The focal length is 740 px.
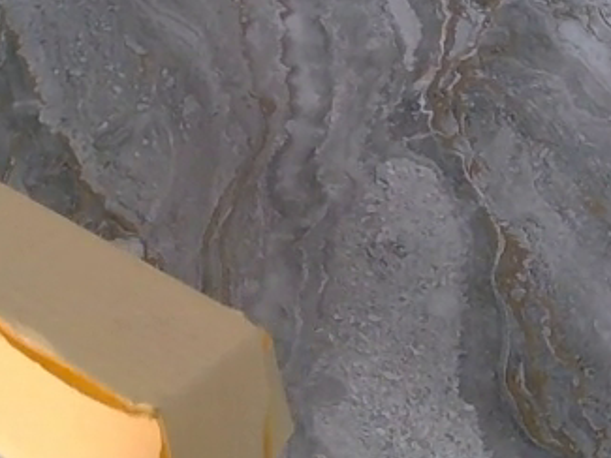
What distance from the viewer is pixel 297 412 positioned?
0.268 meters

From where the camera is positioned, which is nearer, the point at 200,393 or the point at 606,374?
the point at 200,393

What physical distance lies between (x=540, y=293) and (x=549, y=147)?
65 millimetres

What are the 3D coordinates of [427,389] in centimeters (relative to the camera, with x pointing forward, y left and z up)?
(27.1, -4.4, -5.9)

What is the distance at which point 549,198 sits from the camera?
30.2cm

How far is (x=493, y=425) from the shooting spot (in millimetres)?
266

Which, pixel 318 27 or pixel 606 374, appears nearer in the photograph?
pixel 606 374

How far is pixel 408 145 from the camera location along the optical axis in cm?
31.2

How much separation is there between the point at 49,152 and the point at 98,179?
0.027 m

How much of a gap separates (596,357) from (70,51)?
259 mm

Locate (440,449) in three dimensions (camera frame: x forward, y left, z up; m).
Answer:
(0.263, -0.047, -0.078)

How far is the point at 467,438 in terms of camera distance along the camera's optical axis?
264 millimetres

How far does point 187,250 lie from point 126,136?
62mm

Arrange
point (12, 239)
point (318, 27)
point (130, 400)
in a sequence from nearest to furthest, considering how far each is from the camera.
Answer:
point (130, 400) → point (12, 239) → point (318, 27)

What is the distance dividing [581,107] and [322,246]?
0.127m

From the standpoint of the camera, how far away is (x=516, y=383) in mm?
272

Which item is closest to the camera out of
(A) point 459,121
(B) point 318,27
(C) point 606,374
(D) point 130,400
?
(D) point 130,400

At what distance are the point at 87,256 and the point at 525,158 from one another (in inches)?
9.02

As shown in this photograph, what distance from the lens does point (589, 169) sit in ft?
1.006

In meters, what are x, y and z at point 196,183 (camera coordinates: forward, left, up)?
(0.307, 0.046, 0.019)

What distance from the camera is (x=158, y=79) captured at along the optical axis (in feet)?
1.076

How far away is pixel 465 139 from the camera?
1.028 feet

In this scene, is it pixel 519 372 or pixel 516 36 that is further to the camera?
pixel 516 36
